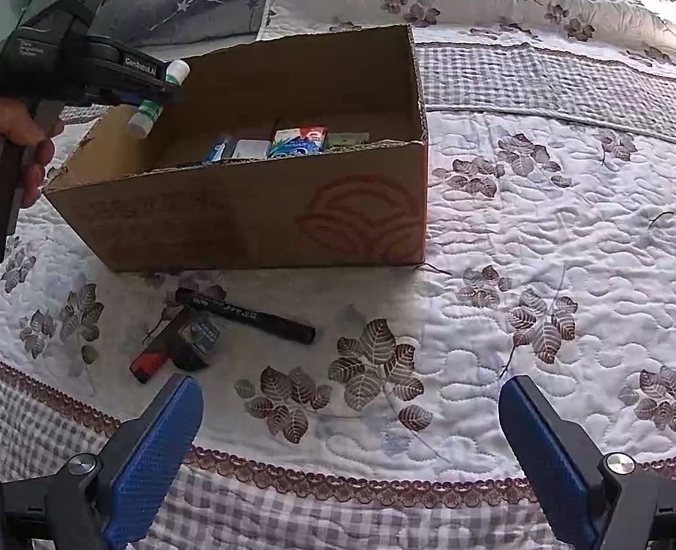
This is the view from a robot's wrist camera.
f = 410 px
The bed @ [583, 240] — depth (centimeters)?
The bed @ [583, 240] sits about 32.0cm away.
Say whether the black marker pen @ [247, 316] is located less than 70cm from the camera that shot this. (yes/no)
yes
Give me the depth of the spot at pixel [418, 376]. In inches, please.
About 11.2in.
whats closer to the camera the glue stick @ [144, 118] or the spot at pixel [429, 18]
Closer: the glue stick @ [144, 118]
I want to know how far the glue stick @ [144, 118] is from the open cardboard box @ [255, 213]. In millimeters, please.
Estimated: 125mm.
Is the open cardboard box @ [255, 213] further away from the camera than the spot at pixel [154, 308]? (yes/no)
no
